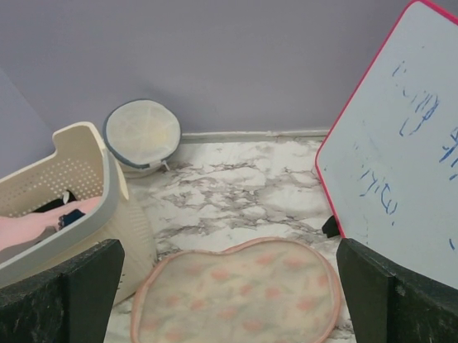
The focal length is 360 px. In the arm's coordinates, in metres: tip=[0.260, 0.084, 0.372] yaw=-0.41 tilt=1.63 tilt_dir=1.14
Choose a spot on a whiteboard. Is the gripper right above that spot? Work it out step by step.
Whiteboard: pixel (454, 159)
Spot straight below the gripper: below the picture
Offset right in the picture ≈ 0.190 m
Offset up in the picture ≈ 0.194 m
Picture right, in the arm's axes = (cos(yaw), sin(yaw)) = (cos(-0.41), sin(-0.41)) = (0.917, -0.399)
Picture up, in the arm's axes = (-sin(yaw), cos(yaw)) = (0.399, 0.917)
Move = offset right × picture right + offset up × picture up = 0.190 × (0.917, -0.399) + 0.194 × (0.399, 0.917) = (0.252, 0.102) m
Goal = tip + move = (0.260, 0.084) + (0.252, 0.102) = (0.512, 0.186) m
Distance to move = √(0.252² + 0.102²) = 0.272 m
Lined up (within 0.02 m)? 0.272 ≥ 0.02, so no
